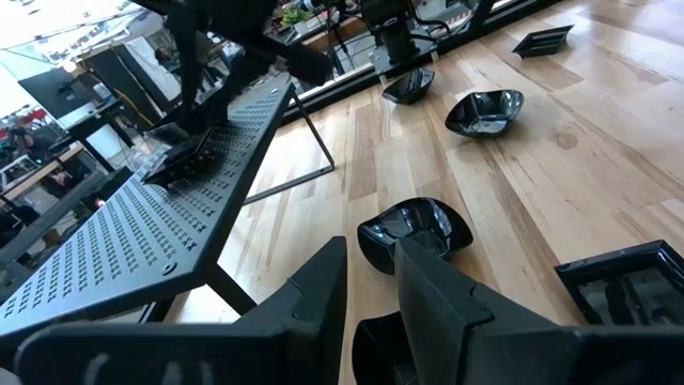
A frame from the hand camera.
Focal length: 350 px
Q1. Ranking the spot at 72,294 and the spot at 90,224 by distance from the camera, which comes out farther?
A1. spot at 90,224

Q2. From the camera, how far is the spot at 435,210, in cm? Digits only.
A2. 29.9

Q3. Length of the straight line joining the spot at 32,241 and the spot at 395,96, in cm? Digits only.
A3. 341.1

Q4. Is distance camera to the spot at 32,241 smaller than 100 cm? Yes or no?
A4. no

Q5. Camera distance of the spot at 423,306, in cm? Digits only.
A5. 8.0

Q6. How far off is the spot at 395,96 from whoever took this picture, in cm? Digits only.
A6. 57.0

